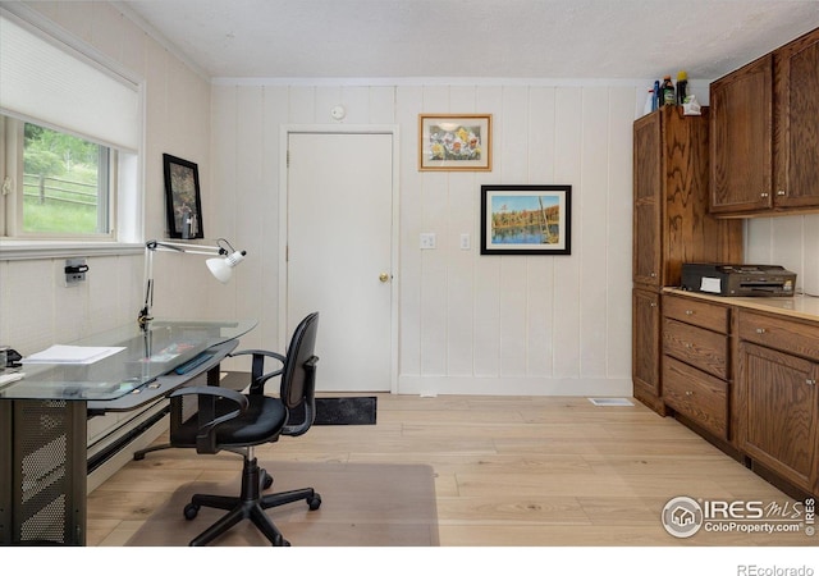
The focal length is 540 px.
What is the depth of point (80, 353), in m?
1.998
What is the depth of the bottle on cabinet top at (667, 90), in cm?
363.7
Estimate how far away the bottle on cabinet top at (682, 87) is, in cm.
363.9
